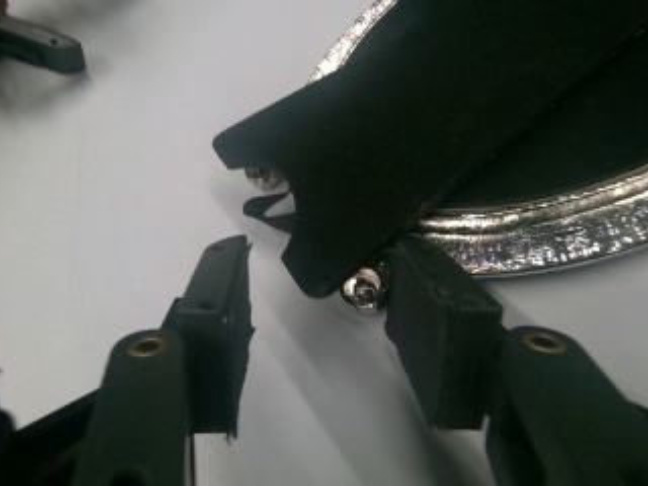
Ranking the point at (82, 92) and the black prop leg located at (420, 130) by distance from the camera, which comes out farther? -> The point at (82, 92) is further away.
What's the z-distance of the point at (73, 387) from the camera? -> Roughly 12.9 centimetres from the viewpoint.
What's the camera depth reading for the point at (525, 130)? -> Depth: 12.0 centimetres.
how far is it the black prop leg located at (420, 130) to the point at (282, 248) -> Approximately 5.2 centimetres.
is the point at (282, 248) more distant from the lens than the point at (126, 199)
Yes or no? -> No.
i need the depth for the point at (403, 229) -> 10.4 centimetres from the camera.
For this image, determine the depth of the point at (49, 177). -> It's about 19.0 centimetres away.
